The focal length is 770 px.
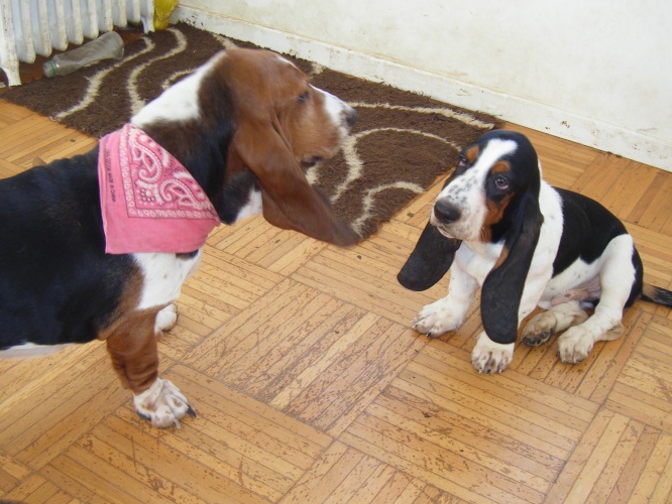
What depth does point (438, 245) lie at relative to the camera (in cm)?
236

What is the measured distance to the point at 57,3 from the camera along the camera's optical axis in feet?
12.9

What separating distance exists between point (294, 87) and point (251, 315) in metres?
0.96

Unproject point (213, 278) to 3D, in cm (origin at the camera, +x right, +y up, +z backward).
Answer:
(-44, -10, -279)

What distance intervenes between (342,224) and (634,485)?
108 cm

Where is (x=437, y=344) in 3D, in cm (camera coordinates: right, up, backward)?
(34, -31, -257)

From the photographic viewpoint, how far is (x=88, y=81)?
13.3 feet

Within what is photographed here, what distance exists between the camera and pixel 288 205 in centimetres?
183

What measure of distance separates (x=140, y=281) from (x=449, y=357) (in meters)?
1.09

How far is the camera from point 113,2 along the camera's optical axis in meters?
4.31

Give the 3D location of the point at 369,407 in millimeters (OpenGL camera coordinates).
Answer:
(101, -463, -2309)

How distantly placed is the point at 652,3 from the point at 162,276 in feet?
8.71

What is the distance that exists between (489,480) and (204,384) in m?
0.88

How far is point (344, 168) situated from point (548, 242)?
4.49ft

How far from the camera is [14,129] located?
3582 millimetres

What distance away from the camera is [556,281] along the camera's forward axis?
248 centimetres

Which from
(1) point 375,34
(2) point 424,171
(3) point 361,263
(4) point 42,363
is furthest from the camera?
(1) point 375,34

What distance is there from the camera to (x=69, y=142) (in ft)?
11.5

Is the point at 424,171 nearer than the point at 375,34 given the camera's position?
Yes

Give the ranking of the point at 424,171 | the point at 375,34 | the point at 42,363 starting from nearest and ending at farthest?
the point at 42,363 < the point at 424,171 < the point at 375,34

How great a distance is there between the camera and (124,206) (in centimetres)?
178

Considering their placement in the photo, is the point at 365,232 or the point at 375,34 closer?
the point at 365,232
